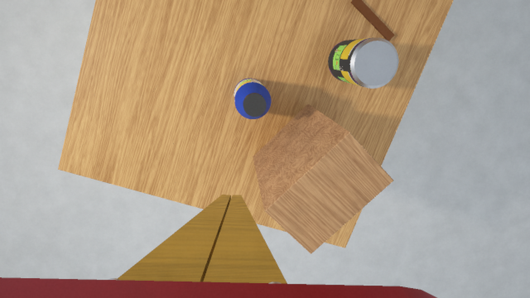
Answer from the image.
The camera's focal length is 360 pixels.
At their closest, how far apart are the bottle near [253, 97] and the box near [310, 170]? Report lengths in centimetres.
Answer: About 5 cm
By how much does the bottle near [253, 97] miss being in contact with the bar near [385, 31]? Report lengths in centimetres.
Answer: About 19 cm
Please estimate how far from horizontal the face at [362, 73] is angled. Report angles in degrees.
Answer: About 0°
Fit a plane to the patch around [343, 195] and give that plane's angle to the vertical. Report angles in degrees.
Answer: About 90°
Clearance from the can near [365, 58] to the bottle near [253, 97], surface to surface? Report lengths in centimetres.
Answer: About 11 cm
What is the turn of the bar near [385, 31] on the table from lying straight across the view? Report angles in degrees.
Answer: About 41°
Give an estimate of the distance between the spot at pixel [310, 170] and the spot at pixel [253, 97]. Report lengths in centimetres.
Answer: About 13 cm
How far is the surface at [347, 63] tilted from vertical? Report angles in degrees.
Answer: About 1°
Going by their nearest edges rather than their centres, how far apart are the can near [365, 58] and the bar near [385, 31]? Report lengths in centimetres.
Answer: About 3 cm
